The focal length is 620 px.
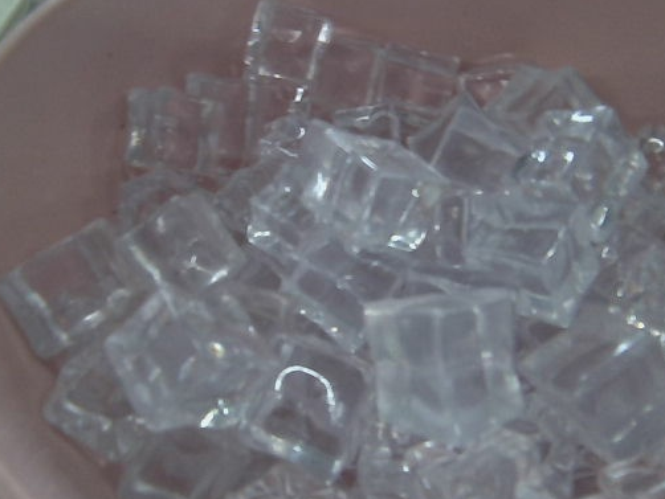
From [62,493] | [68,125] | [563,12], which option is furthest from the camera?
[563,12]

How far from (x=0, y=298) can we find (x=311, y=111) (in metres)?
0.108

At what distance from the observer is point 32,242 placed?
145 millimetres

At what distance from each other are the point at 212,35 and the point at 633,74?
0.128m

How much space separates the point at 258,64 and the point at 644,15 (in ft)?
0.372

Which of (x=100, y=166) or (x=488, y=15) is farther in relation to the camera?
(x=488, y=15)

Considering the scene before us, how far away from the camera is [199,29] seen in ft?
0.601

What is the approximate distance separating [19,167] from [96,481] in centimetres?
7.5

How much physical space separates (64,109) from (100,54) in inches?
0.73

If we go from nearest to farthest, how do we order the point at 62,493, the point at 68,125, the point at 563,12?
1. the point at 62,493
2. the point at 68,125
3. the point at 563,12

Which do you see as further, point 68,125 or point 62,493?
point 68,125

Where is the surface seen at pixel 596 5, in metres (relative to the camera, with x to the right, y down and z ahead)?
(0.078, -0.072, 0.186)

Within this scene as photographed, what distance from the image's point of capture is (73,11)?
152 millimetres

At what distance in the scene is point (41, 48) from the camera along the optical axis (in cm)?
14.7

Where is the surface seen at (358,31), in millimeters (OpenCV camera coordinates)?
(8, -71, 201)

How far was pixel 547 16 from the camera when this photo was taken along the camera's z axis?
0.193 m

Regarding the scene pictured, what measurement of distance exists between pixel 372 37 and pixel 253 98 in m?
0.044

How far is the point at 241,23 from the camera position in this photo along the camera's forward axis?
0.191m

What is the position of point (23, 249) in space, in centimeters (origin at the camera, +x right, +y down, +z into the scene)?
(-7.2, 0.0, 14.0)

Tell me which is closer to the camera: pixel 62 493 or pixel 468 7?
pixel 62 493

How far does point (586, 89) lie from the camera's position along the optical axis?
0.196m

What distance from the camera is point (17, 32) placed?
0.141 meters

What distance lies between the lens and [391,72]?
0.662 feet
